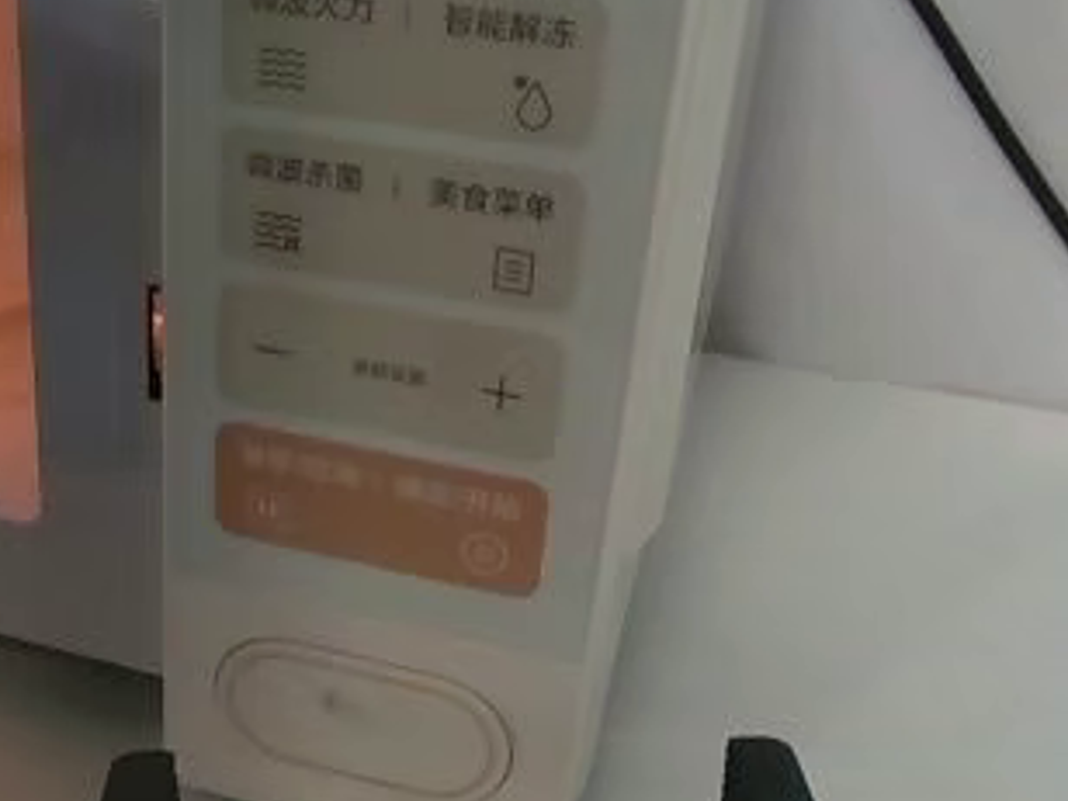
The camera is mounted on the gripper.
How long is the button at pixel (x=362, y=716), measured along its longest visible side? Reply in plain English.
0.06 metres.

